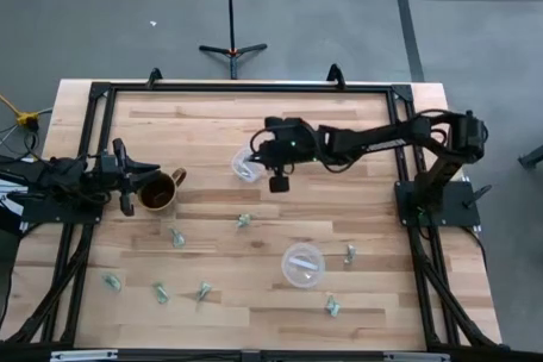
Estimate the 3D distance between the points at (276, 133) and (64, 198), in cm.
53.5
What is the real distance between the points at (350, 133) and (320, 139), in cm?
6.5
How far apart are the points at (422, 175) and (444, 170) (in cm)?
12.1
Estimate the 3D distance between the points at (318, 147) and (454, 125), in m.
0.267
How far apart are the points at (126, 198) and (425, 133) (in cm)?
62.0
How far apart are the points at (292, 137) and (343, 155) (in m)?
0.118
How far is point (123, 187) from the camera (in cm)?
84.8
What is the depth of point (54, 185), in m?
0.819
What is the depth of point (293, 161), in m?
0.911
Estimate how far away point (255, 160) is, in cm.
98.5
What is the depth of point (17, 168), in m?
0.863
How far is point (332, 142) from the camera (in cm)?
84.2
